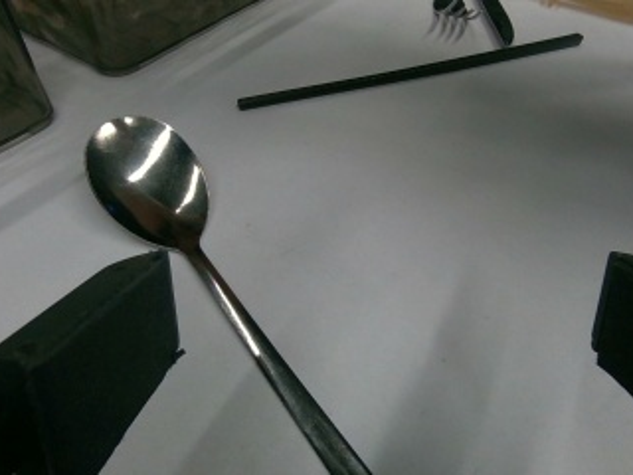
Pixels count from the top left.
**Estimate depth: the point at <90, 270>. Measure in mm.**
Approx. 141 millimeters

**What's the z-distance of the point at <513, 375> from the camera? Measure in mm.**
Approx. 133 millimeters

**distance camera the point at <491, 194>
Measure in mm.**
Approx. 182 millimeters

**Which has more distance from the camera: the point at <107, 133> or the point at <364, 137>?**
The point at <364, 137>

**Under 110 millimeters from the camera, the point at <315, 68>? (Y/N)**
N

